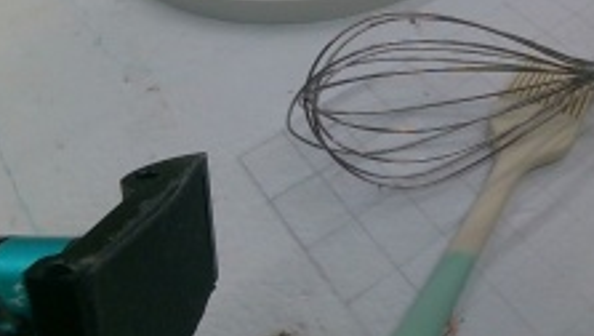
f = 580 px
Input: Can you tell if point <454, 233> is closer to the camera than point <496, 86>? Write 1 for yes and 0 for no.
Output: 1
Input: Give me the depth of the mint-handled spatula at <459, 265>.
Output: Estimated at 17.5 cm.
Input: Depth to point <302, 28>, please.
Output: It's about 25.7 cm away.
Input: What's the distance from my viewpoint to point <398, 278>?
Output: About 18.1 cm from the camera.
